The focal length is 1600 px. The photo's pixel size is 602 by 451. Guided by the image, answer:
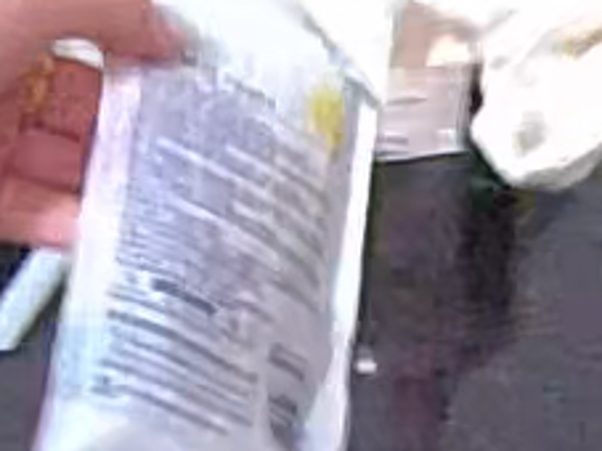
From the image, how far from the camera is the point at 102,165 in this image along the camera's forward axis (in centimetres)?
36.7

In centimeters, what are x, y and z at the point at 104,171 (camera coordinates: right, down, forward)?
(-4.5, -1.3, 36.7)

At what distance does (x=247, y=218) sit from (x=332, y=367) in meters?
0.049

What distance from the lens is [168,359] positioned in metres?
0.361

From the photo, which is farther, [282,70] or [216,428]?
[282,70]

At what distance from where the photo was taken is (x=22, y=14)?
1.171ft

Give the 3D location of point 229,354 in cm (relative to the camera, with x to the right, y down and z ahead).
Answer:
(-1.7, 3.0, 37.3)

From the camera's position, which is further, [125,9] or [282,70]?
[282,70]

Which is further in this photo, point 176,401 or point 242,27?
point 242,27

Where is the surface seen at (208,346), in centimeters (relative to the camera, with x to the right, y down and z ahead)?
(-2.1, 2.8, 36.8)

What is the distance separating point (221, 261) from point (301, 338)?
34 mm

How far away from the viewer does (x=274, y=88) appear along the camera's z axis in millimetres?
410

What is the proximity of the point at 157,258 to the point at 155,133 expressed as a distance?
0.031 m

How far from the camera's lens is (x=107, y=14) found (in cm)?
37.1

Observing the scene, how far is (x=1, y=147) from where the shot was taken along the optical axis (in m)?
0.391

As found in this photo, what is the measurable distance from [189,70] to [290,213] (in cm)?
4.4

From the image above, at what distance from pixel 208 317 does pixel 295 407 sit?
38 millimetres

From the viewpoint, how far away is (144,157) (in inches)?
14.70

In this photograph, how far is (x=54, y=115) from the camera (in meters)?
0.400

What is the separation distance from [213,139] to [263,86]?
2.5 cm

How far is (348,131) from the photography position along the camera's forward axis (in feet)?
1.423
